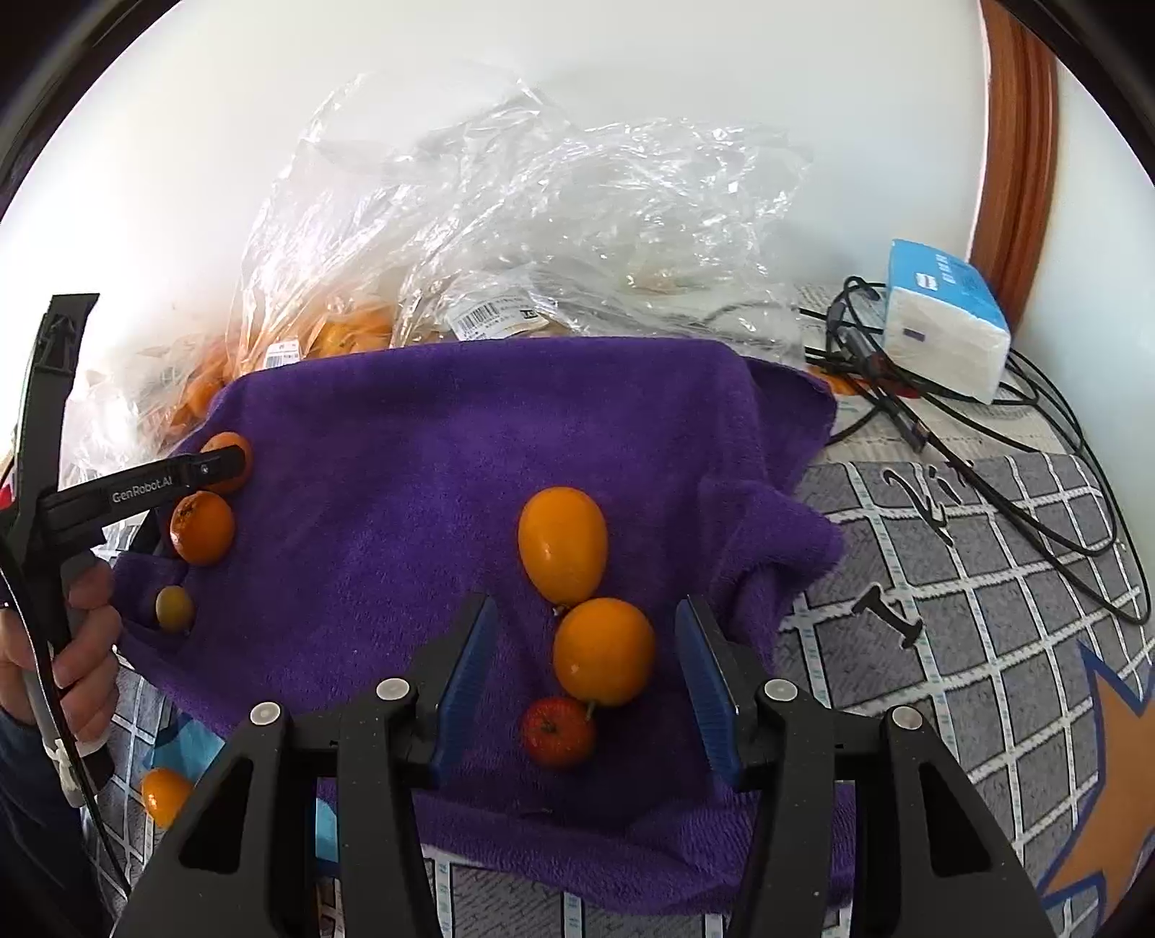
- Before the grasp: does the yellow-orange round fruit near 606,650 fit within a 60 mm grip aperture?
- Yes.
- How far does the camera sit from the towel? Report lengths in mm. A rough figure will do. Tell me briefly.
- Roughly 213 mm.
